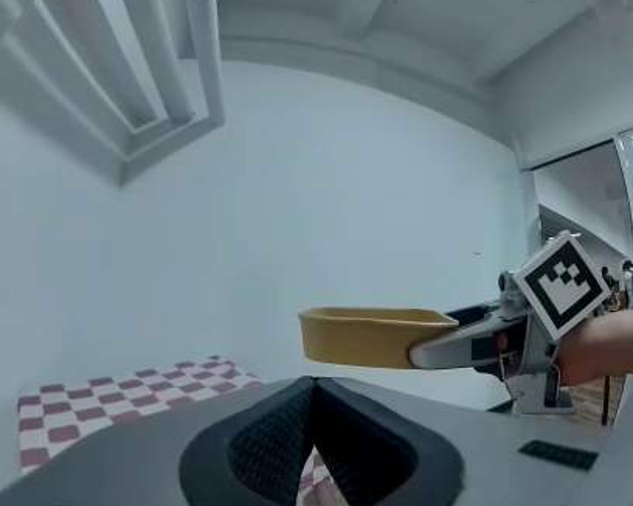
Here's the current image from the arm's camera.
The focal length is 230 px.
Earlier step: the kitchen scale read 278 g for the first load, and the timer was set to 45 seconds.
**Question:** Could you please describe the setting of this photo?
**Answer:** It is an indoor room with plain white walls, white pipes overhead and a checkered cloth at the lower left.

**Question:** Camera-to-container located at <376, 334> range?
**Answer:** The container located at <376, 334> sits about 8.0 inches away.

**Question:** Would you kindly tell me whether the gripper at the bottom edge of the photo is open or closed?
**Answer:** Its dark fingertips appear to be touching, so it looks closed.

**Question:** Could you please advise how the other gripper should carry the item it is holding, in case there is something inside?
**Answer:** Keep it level and grip gently.

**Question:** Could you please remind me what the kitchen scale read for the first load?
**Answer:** 278 g

